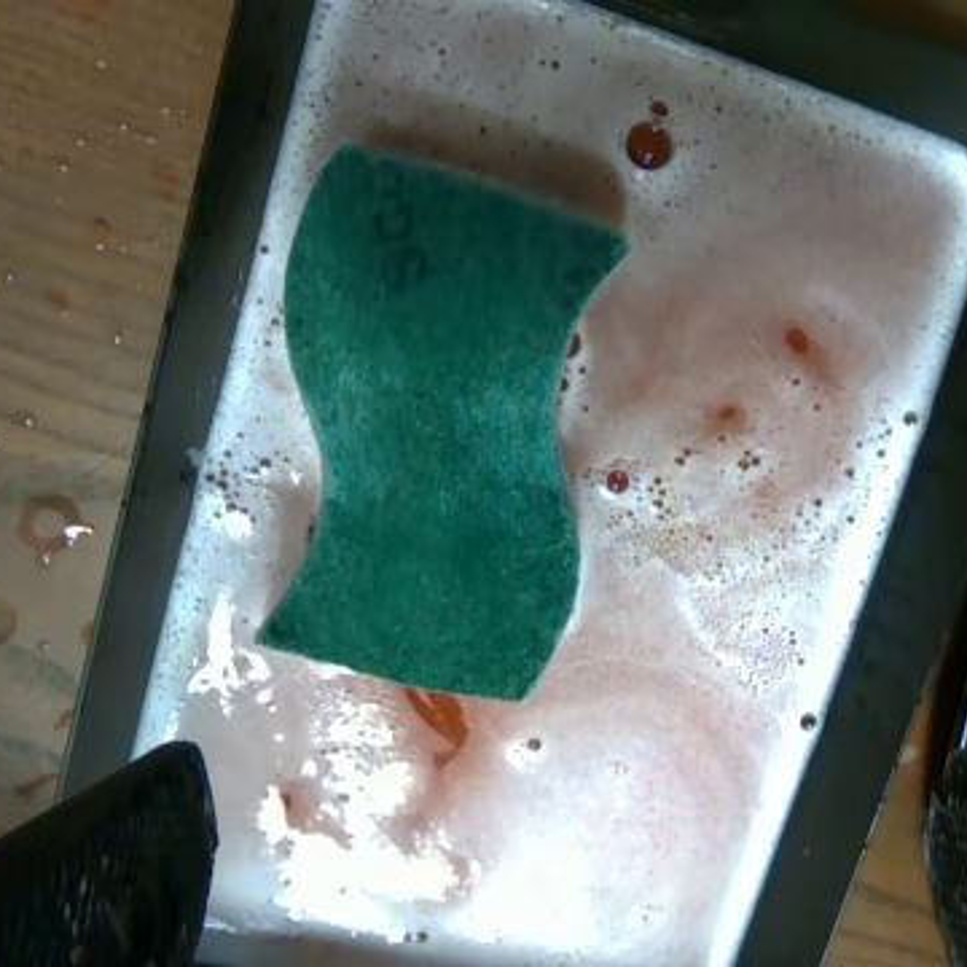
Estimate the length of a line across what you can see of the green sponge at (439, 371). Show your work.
Real size ≈ 12.4 cm
Edge pixels: (394, 681), (467, 179)
Apparent size = √((467 - 394)² + (681 - 179)²) = 507 px
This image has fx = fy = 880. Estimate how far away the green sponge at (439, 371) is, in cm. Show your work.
Depth = focal length · real size / apparent size = 880 · 12.4 / 507 = 21.5 cm
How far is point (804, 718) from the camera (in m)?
0.248
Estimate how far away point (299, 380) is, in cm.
20.7
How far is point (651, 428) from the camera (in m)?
0.226
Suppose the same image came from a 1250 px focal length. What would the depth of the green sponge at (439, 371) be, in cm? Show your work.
Depth = focal length · real size / apparent size = 1250 · 12.4 / 507 = 30.6 cm
